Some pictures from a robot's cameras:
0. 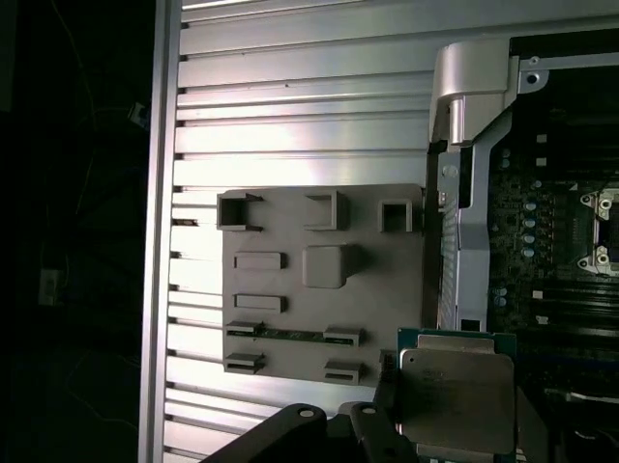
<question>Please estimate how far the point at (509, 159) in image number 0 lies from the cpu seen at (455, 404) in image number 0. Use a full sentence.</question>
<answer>The point at (509, 159) in image number 0 and the cpu seen at (455, 404) in image number 0 are 21.2 centimeters apart.</answer>
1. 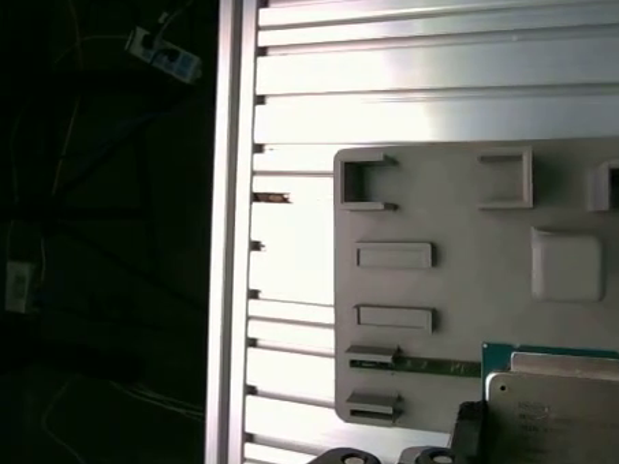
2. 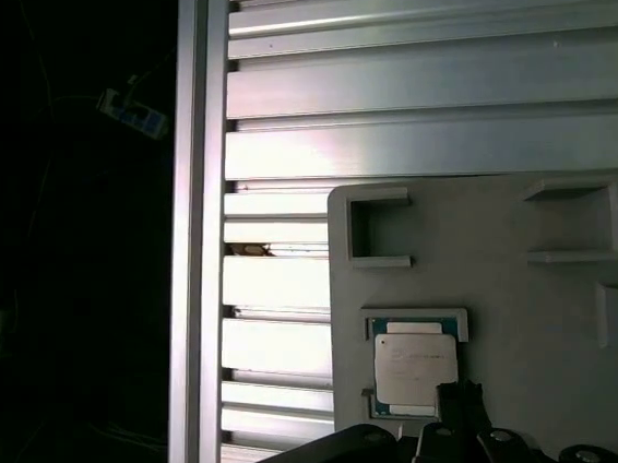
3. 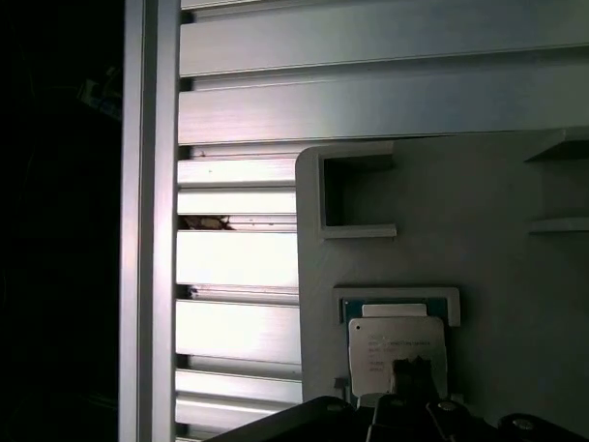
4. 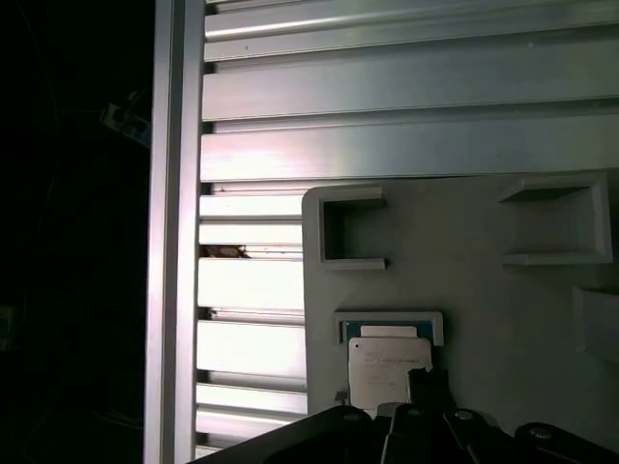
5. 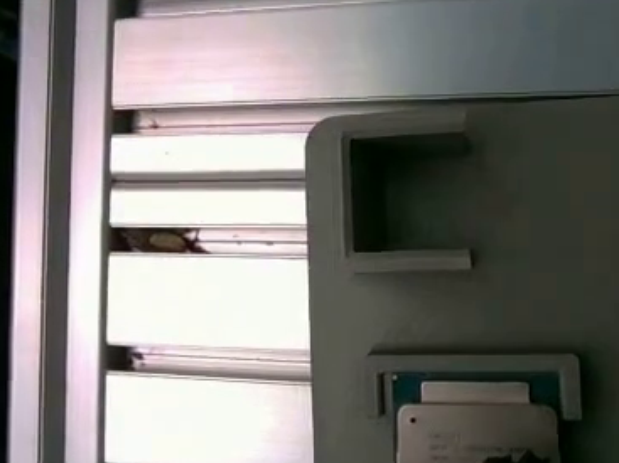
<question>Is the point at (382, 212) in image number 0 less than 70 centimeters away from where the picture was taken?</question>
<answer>yes</answer>
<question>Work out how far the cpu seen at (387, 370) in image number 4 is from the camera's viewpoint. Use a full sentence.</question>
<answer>Relative to the camera, the cpu seen at (387, 370) in image number 4 sits at a depth of 20.2 centimeters.</answer>
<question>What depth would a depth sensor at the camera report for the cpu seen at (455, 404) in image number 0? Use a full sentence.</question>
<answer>The camera's distance to the cpu seen at (455, 404) in image number 0 comes out to 14.8 centimeters.</answer>
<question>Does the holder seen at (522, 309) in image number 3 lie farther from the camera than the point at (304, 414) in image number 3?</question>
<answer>yes</answer>
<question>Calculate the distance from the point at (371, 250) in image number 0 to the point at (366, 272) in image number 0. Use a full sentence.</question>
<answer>A straight line from the point at (371, 250) in image number 0 to the point at (366, 272) in image number 0 would be 1.9 centimeters long.</answer>
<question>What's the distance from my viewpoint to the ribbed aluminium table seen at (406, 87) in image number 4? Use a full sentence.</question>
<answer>The ribbed aluminium table seen at (406, 87) in image number 4 sits 22.2 centimeters from the camera.</answer>
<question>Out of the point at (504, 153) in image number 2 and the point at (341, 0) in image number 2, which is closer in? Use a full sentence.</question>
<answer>Between the point at (504, 153) in image number 2 and the point at (341, 0) in image number 2, the lens is nearest to the point at (504, 153) in image number 2.</answer>
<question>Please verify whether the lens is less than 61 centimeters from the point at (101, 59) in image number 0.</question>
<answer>no</answer>
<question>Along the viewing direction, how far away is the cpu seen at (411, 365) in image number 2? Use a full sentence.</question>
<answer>Judging by eye, the cpu seen at (411, 365) in image number 2 is 23.7 centimeters from the camera.</answer>
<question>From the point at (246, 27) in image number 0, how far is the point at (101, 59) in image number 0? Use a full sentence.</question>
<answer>Measured point to point, the point at (246, 27) in image number 0 and the point at (101, 59) in image number 0 are 130.4 centimeters apart.</answer>
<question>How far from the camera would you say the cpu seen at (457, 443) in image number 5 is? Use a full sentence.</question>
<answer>The estimated depth of the cpu seen at (457, 443) in image number 5 from the camera is 17.0 centimeters.</answer>
